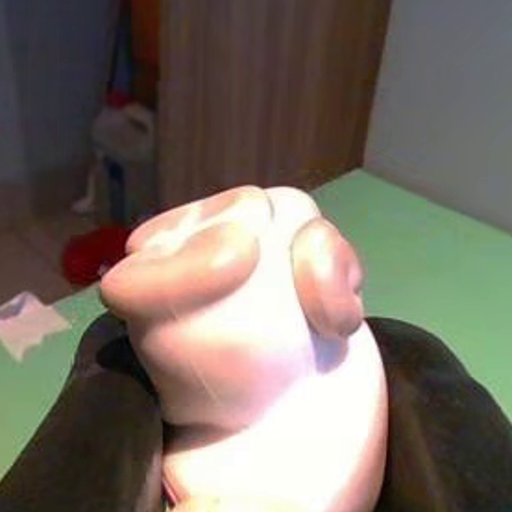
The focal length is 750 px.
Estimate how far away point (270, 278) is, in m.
0.073
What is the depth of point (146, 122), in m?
1.275
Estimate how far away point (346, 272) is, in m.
0.075
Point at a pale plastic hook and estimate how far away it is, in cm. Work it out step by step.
Location: (244, 457)
Opposite edges: (173, 429), (387, 396)
Apparent size = sqrt((387 - 173)**2 + (429 - 396)**2) = 217 px
Physical size ~ 2.2 cm
Distance from the camera = focal length * physical size / apparent size = 750 * 2.2 / 217 = 7.6 cm
